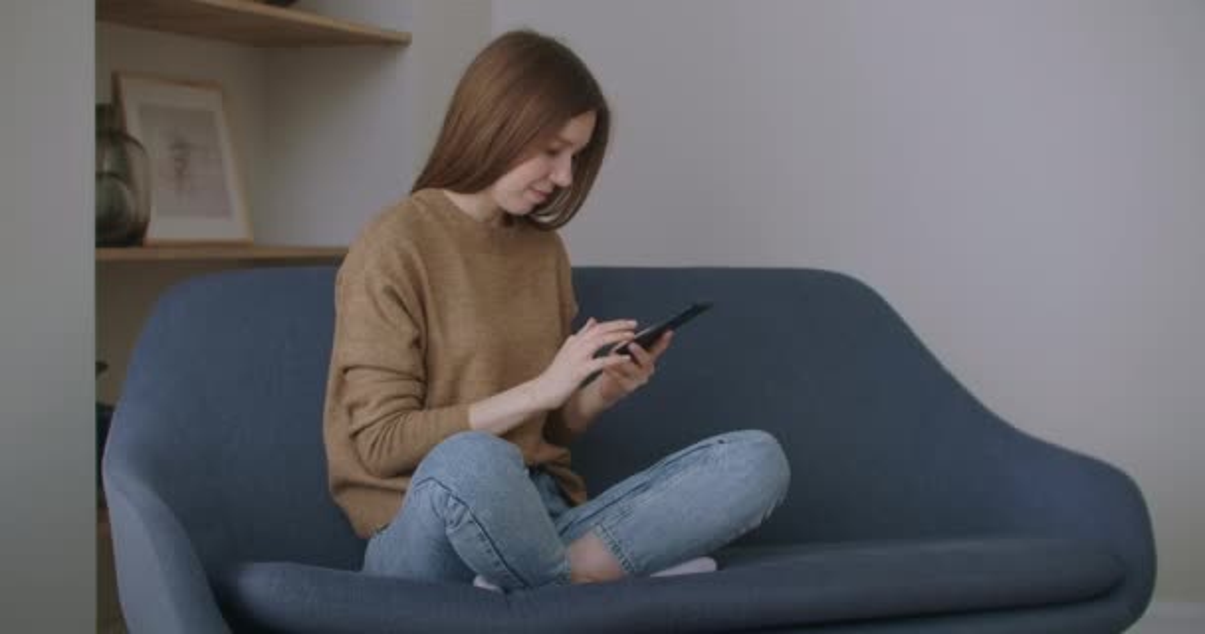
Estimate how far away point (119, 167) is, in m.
2.83
